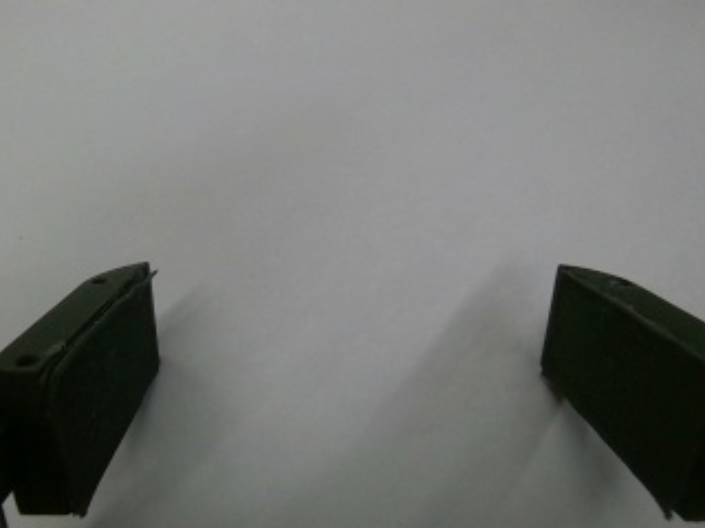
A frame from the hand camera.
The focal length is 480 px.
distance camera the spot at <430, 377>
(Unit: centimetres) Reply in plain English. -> The spot at <430, 377> sits 10.2 cm from the camera.
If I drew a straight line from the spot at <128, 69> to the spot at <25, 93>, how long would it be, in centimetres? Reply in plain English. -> From the spot at <128, 69> to the spot at <25, 93> it is 3.0 cm.
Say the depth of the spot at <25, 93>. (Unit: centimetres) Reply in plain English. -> From the lens, the spot at <25, 93> is about 12.8 cm away.
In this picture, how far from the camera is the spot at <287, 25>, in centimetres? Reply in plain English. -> Along the camera's viewing axis, the spot at <287, 25> is 14.9 cm out.
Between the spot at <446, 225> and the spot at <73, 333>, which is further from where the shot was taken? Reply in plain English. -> Checking the spot at <73, 333> against the spot at <446, 225>, the farther from the camera turns out to be the spot at <446, 225>.
